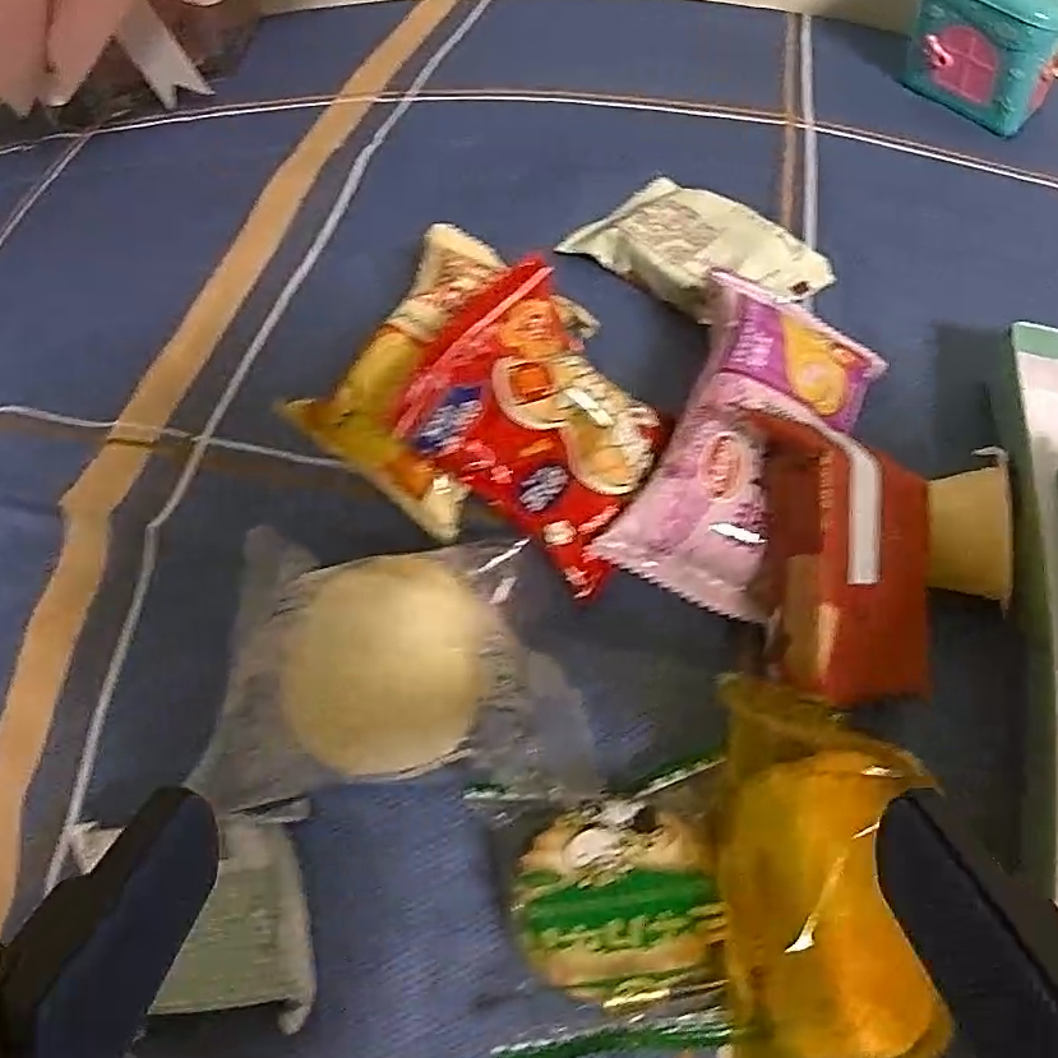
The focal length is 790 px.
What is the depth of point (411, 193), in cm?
31.2
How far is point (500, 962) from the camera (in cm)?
18.2
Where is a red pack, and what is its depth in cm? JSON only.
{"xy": [506, 405], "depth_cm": 20.0}
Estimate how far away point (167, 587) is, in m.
0.24
